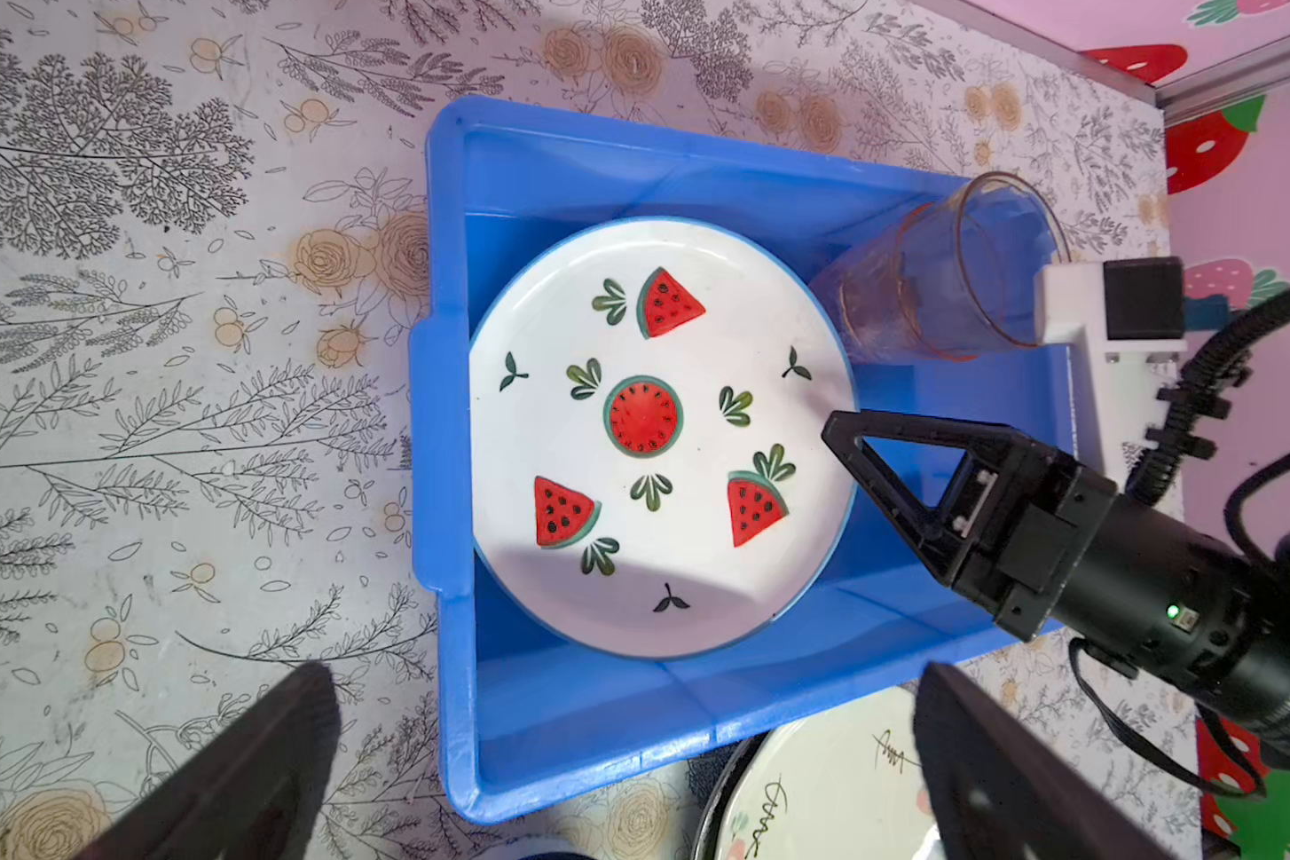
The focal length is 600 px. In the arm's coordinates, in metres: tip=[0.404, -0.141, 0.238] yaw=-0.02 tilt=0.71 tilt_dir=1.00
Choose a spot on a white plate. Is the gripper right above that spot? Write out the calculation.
White plate: pixel (593, 371)
Going straight down, the gripper lands at: (473, 554)
Offset right in the image ≈ 0.065 m
Offset up in the image ≈ 0.068 m
Image right, in the arm's axes = (cos(yaw), sin(yaw)) = (cos(-0.02), sin(-0.02)) = (1.000, -0.020)
Image up, in the arm's axes = (-sin(yaw), cos(yaw)) = (0.020, 1.000)
Move = offset right * image right + offset up * image up = 0.065 * (1.000, -0.020) + 0.068 * (0.020, 1.000) = (0.066, 0.067) m
Goal = tip + move = (0.404, -0.141) + (0.066, 0.067) = (0.470, -0.074) m
Distance to move = sqrt(0.066^2 + 0.067^2) = 0.094 m
Lined up (within 0.02 m)? 0.094 >= 0.02, so no
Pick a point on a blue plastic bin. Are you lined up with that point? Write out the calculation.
Blue plastic bin: pixel (562, 719)
Going straight down, the gripper lands at: (473, 554)
Offset right in the image ≈ 0.044 m
Offset up in the image ≈ -0.071 m
Image right, in the arm's axes = (cos(yaw), sin(yaw)) = (cos(-0.02), sin(-0.02)) = (1.000, -0.020)
Image up, in the arm's axes = (-sin(yaw), cos(yaw)) = (0.020, 1.000)
Move = offset right * image right + offset up * image up = 0.044 * (1.000, -0.020) + (-0.071) * (0.020, 1.000) = (0.043, -0.072) m
Goal = tip + move = (0.404, -0.141) + (0.043, -0.072) = (0.447, -0.213) m
Distance to move = sqrt(0.043^2 + (-0.072)^2) = 0.084 m
Lined up (within 0.02 m)? 0.084 >= 0.02, so no
